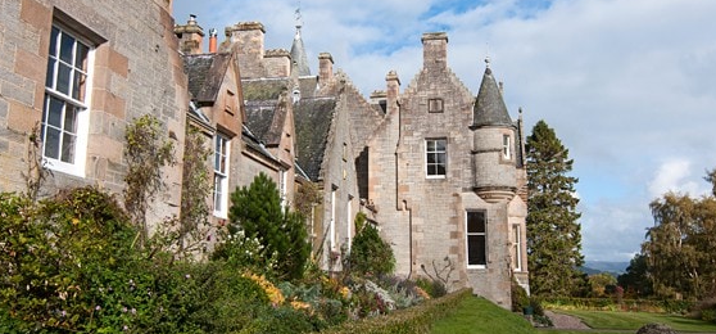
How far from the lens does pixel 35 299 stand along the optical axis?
6074mm

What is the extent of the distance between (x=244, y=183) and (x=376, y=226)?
12.7 metres

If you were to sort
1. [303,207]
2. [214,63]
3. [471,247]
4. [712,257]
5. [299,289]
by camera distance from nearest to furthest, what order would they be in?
[299,289]
[214,63]
[303,207]
[471,247]
[712,257]

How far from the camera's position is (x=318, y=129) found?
22.1m

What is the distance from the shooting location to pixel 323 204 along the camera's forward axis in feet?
65.3

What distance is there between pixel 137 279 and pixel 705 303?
35777 mm

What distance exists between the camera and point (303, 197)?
1876 centimetres

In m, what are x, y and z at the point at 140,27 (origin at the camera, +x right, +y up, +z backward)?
(-3.59, 2.30, -10.15)

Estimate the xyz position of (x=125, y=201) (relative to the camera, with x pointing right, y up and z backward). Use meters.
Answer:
(-3.61, -0.53, -9.52)

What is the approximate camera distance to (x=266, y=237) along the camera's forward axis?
14.1 m

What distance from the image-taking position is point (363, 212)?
2578 centimetres

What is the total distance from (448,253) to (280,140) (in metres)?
11.7

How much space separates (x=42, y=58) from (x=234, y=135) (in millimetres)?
7301

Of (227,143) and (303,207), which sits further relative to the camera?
(303,207)

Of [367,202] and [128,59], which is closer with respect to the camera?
[128,59]

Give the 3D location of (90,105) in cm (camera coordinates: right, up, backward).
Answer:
(-389, 89, -896)

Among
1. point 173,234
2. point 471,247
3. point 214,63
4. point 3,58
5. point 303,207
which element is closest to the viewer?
point 3,58

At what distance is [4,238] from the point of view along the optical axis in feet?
20.8

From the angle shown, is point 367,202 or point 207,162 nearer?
point 207,162

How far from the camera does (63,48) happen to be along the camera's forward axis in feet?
28.2

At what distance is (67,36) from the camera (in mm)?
8660

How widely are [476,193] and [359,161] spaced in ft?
19.7

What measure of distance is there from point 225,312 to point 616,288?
182 ft
